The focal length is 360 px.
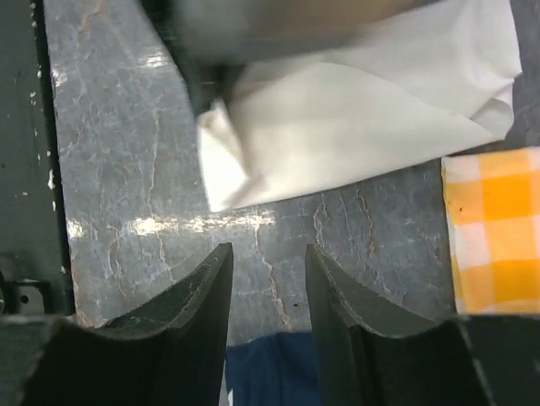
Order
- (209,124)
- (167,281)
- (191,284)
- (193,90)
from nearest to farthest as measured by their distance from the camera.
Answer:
(191,284) → (193,90) → (209,124) → (167,281)

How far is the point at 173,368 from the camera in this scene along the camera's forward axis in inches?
2.47

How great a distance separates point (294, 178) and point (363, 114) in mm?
57

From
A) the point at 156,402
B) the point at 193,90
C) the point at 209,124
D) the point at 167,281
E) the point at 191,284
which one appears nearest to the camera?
the point at 156,402

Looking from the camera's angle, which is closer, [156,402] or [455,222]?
[156,402]

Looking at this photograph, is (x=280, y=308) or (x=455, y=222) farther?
(x=280, y=308)

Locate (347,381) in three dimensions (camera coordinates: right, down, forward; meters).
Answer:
(0.016, 0.036, 0.072)

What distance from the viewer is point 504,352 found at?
0.032m

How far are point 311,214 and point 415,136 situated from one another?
0.078 m

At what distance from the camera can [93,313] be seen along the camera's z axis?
10.16 inches

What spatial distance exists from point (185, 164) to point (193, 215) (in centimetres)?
3.4

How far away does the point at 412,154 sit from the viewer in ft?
0.700

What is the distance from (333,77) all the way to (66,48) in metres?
0.178

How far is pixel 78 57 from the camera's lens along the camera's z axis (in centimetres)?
24.1

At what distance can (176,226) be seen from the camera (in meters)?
0.243

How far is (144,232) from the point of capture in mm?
246

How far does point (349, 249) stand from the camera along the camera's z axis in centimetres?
22.8

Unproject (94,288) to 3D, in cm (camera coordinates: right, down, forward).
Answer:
(-12.5, 6.1, 25.6)

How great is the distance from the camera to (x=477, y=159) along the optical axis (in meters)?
0.202

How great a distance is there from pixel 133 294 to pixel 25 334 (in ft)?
0.773

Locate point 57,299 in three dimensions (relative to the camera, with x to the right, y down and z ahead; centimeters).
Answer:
(-15.4, 7.0, 26.0)

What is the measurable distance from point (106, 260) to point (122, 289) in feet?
0.077

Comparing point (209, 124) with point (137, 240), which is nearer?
point (209, 124)
